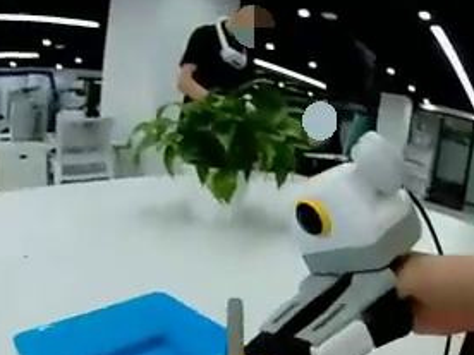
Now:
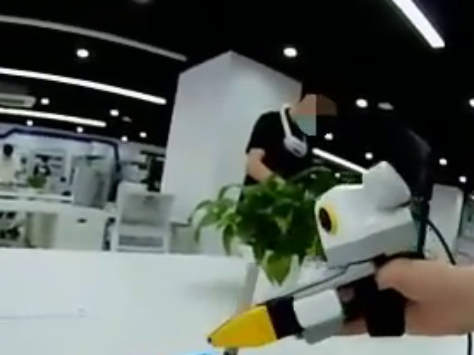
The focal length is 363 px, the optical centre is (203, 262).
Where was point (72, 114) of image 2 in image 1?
[4, 49]
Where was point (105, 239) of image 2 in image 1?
[48, 171]
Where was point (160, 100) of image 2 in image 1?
[93, 23]
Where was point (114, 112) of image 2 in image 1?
[46, 41]
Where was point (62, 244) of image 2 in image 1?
[6, 184]
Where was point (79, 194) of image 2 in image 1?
[18, 129]
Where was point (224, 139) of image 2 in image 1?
[159, 57]
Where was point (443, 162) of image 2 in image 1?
[391, 71]
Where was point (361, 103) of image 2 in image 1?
[303, 13]
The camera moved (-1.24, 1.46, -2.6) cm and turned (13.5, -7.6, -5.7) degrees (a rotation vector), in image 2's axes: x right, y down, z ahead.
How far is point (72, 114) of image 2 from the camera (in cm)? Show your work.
In image 1: (4, 49)
Lens distortion: too large to triangulate
Estimated depth ≈ 496.2 cm
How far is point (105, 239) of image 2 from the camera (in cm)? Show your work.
In image 1: (48, 171)
Lens distortion: too large to triangulate
Estimated depth ≈ 289.6 cm
